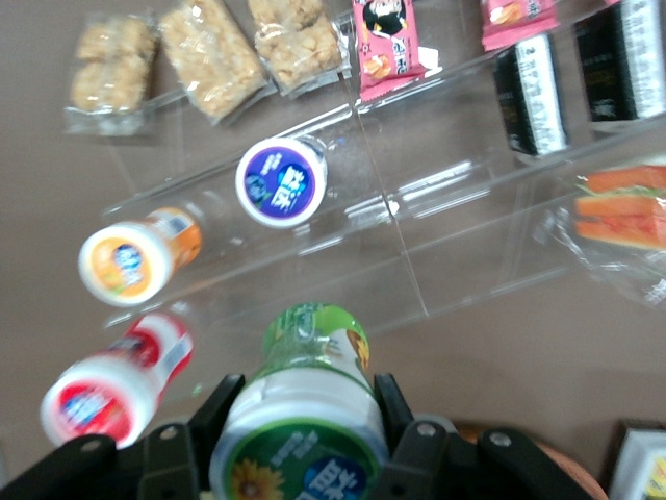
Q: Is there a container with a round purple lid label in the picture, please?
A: Yes, there is.
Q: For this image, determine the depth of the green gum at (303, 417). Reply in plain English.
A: Somewhere near 0.110 meters.
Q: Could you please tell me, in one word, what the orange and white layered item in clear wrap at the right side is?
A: Sandwich
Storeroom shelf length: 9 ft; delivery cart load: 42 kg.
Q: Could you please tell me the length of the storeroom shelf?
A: It is 9 ft.
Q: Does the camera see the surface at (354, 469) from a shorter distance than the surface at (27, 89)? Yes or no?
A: yes
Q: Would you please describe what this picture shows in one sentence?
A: A black gripper is around a green and white bottle, in front of a clear display rack holding small colourful containers and packaged snacks.
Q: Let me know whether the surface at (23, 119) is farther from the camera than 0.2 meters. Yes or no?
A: yes
